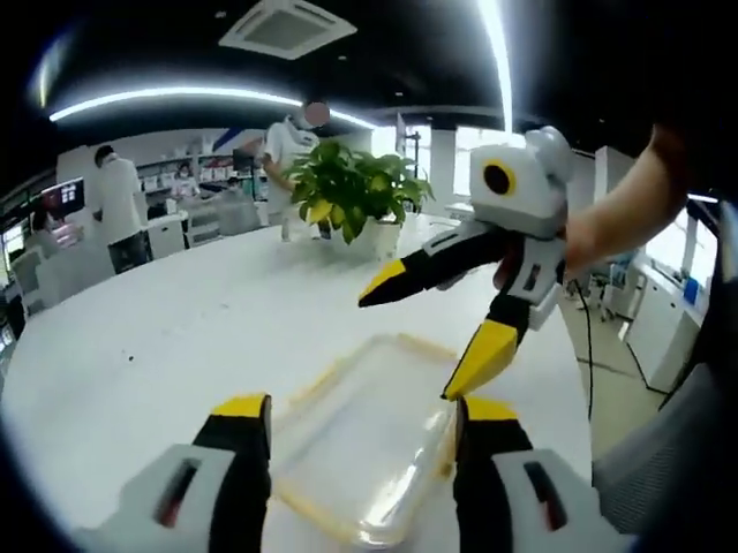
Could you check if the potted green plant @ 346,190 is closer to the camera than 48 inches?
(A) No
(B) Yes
B
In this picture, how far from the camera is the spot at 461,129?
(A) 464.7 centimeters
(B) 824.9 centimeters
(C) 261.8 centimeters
A
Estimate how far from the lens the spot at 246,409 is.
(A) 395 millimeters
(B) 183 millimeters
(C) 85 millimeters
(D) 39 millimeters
C
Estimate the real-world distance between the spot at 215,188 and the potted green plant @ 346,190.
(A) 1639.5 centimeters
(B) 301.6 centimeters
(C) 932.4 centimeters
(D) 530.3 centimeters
D
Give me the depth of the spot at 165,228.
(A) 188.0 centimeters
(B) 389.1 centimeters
A
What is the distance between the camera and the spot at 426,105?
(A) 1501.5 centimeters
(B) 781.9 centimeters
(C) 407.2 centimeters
C
